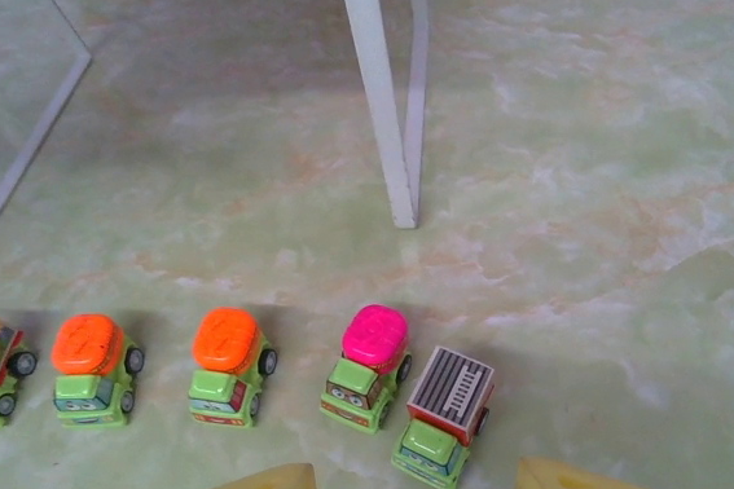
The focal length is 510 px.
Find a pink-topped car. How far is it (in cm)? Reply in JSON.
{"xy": [367, 377], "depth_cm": 21.4}
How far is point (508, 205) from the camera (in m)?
0.293
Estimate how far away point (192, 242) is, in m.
0.303
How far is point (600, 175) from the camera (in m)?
0.297
